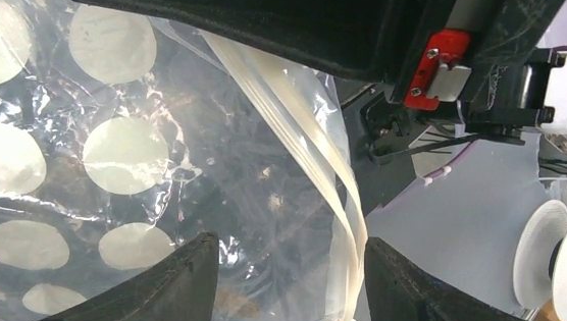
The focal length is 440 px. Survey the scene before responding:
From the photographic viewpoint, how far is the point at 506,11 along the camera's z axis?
0.256ft

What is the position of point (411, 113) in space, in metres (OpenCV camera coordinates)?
(0.141, -0.051, 0.487)

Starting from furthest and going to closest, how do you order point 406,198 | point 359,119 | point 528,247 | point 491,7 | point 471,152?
point 528,247, point 471,152, point 406,198, point 359,119, point 491,7

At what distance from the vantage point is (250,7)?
107 mm

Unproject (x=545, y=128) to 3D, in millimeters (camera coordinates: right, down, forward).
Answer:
(224, -27, 371)

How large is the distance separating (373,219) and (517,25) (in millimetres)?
420

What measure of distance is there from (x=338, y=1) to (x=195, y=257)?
2.93 inches

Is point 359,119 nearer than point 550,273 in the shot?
Yes

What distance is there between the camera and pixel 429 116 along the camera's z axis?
47.1 centimetres

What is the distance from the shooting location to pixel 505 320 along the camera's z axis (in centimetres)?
7.8

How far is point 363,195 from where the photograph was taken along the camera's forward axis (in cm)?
47.0

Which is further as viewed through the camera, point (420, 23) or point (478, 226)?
point (478, 226)

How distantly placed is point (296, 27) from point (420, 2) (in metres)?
0.03

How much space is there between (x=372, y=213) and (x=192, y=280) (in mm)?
393

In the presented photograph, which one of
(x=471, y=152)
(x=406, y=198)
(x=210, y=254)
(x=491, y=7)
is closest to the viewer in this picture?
(x=491, y=7)

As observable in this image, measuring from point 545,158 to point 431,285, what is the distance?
0.73m

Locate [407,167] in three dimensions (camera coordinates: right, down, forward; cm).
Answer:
(14.3, 0.9, 50.7)

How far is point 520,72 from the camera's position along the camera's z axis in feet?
1.23

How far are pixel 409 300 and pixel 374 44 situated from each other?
0.183ft

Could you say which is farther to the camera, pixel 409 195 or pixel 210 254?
pixel 409 195

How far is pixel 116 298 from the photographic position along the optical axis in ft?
0.30

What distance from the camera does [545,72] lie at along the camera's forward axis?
0.37 m

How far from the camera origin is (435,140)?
20.83 inches
